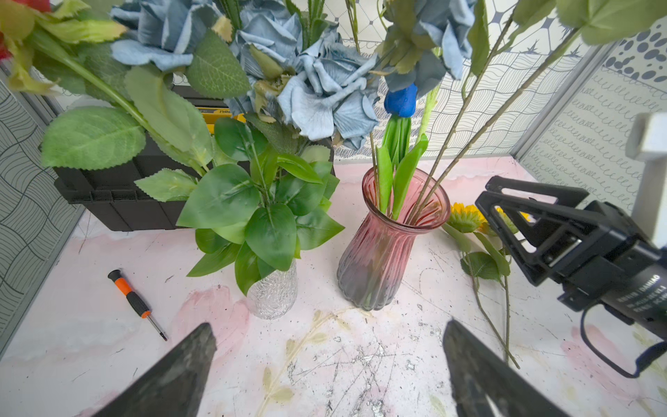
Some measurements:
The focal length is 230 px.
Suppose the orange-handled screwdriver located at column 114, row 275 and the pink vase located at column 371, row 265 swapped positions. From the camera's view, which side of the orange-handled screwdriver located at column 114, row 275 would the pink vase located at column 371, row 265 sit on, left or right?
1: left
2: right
1
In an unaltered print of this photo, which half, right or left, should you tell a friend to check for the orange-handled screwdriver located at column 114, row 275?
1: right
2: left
2
